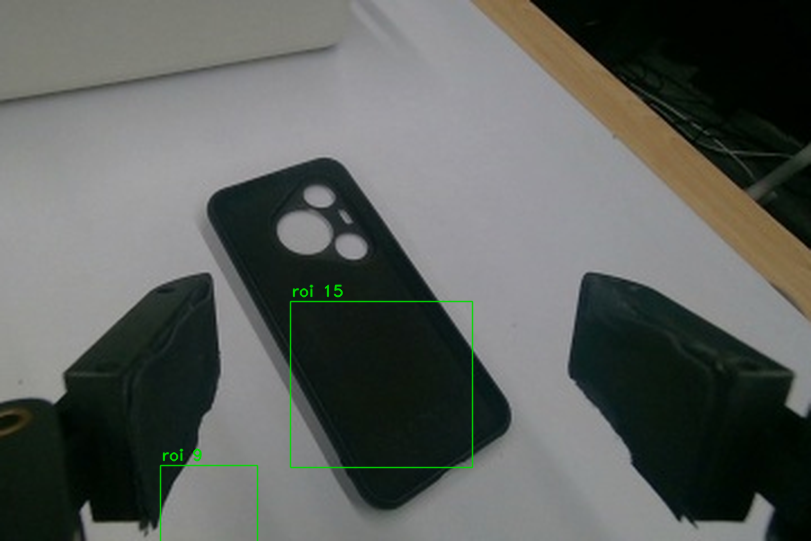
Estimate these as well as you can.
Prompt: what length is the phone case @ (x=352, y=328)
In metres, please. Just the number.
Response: 0.170

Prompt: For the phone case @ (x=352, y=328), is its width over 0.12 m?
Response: no

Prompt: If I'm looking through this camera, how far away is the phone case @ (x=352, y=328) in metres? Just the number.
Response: 0.229

